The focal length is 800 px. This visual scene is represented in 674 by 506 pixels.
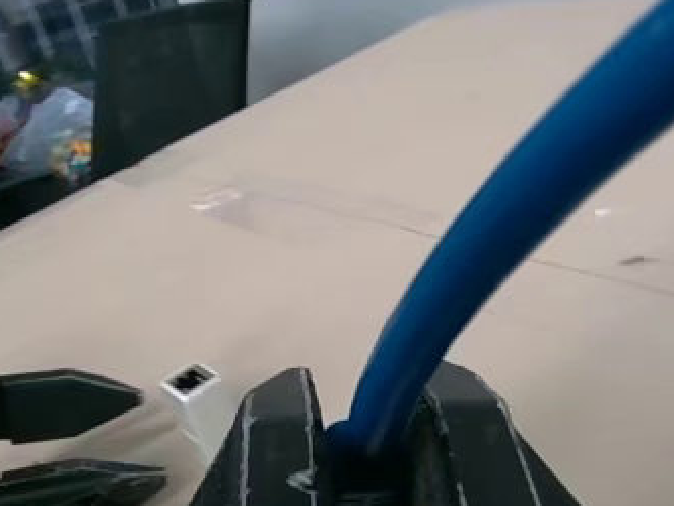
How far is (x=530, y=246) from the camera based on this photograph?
6.3cm

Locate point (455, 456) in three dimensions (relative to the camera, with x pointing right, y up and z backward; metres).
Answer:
(0.011, -0.018, -0.072)

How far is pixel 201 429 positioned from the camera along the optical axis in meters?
0.247

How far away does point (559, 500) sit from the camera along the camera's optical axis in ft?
0.223

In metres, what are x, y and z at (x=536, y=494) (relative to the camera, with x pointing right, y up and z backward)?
(0.017, -0.021, -0.068)

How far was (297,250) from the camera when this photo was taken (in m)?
0.412

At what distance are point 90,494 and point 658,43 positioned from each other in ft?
0.741

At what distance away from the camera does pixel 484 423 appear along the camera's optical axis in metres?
0.077

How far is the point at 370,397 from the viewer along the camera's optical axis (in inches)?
2.94

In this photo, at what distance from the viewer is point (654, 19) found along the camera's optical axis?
0.181 ft

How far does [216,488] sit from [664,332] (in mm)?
237

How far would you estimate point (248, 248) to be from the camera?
17.04 inches

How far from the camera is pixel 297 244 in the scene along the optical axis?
16.58 inches

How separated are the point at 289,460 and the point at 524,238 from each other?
0.095 feet

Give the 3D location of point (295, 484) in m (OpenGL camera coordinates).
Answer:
(-0.004, -0.020, -0.069)

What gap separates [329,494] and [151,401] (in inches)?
10.07

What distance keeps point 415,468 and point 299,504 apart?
0.016 meters

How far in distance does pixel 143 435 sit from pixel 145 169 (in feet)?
1.251
